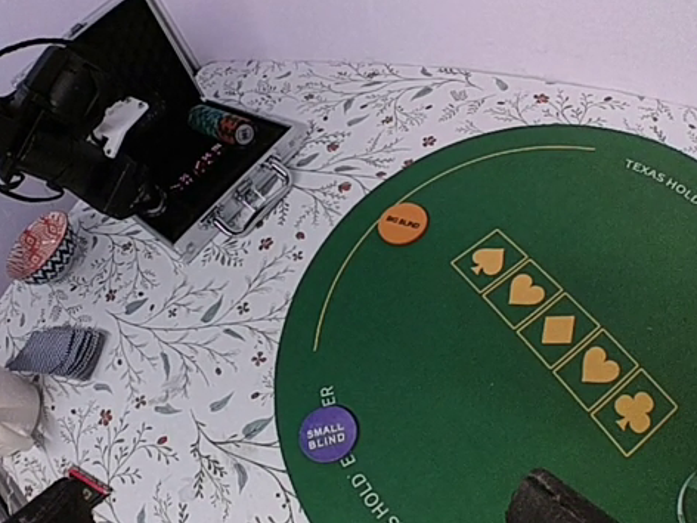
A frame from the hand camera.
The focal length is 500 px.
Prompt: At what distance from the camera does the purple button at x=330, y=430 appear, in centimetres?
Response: Approx. 37.5 centimetres

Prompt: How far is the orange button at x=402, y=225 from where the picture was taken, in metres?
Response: Approx. 0.476 metres

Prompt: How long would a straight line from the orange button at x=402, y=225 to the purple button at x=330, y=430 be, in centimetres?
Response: Approx. 20.7 centimetres

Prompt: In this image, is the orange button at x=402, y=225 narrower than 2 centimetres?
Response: No

